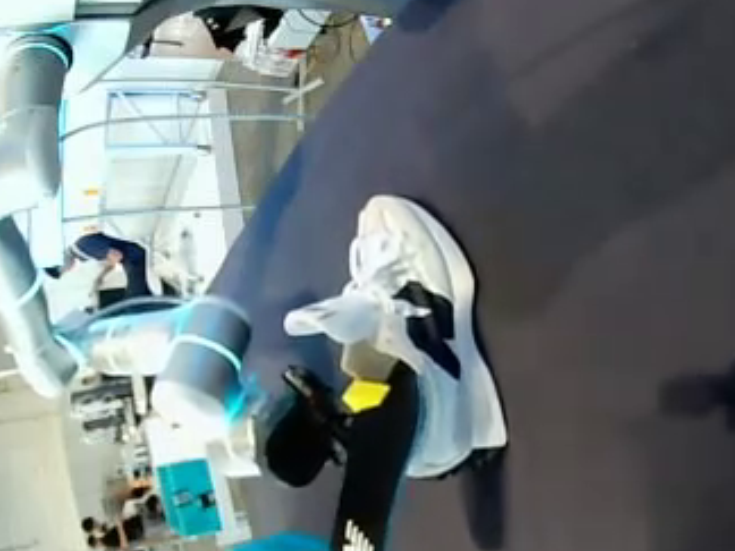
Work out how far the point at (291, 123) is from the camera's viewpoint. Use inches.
99.9 in, roughly.
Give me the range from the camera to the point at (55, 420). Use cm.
532.2 cm, roughly.
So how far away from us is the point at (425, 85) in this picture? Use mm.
Close to 504 mm.
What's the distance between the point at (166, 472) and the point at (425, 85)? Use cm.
roughly 162.4 cm
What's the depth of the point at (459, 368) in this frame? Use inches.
It's 16.7 in away.
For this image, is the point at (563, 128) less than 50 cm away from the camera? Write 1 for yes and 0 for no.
1
